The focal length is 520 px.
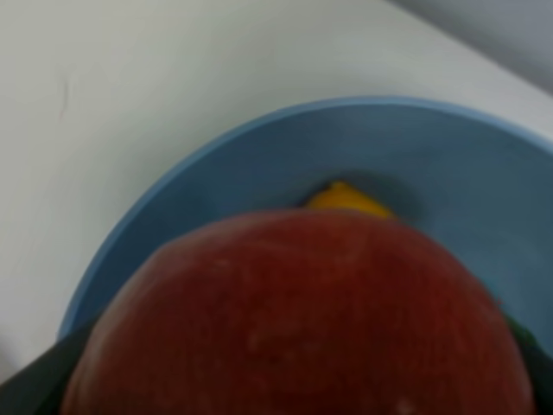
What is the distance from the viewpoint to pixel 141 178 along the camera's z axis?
11.21 inches

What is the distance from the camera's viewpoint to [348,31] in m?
0.29

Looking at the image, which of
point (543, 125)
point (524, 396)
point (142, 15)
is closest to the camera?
point (524, 396)

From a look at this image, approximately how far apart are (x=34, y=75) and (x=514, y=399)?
30.6 centimetres

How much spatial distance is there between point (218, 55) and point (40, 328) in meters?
0.17

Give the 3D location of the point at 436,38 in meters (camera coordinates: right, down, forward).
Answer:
(0.088, -0.093, 0.284)

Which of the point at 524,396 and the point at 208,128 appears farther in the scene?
the point at 208,128

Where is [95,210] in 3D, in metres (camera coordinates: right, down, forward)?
(-0.097, 0.000, 0.283)

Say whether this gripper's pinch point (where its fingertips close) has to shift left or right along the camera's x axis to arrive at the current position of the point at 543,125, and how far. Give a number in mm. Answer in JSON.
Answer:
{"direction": "right", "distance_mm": 130}

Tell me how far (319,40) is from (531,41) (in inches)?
4.38

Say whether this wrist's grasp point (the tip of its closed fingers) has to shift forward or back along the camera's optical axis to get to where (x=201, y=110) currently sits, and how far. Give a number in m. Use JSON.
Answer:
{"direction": "forward", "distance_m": 0.171}

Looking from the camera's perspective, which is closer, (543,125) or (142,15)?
(543,125)

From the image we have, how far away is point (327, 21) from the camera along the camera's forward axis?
29.5 centimetres

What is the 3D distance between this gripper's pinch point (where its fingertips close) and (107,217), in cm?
18.9

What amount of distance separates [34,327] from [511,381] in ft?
0.79

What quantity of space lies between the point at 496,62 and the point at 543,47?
0.03m

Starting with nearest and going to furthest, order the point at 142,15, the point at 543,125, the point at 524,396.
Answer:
the point at 524,396, the point at 543,125, the point at 142,15

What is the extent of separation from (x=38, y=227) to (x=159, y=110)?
0.09 m

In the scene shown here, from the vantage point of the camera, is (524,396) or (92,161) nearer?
(524,396)

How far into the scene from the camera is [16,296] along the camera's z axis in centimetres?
27.5

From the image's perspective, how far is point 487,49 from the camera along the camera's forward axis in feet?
0.92

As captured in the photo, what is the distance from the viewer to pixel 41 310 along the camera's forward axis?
0.27 m

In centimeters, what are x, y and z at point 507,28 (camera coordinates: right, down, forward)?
(12.4, -9.6, 27.9)

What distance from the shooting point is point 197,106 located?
0.29 metres

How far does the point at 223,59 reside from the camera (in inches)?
11.72

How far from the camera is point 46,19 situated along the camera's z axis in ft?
1.05

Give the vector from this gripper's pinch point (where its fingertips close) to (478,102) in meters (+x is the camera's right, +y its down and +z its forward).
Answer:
(0.101, -0.087, 0.152)
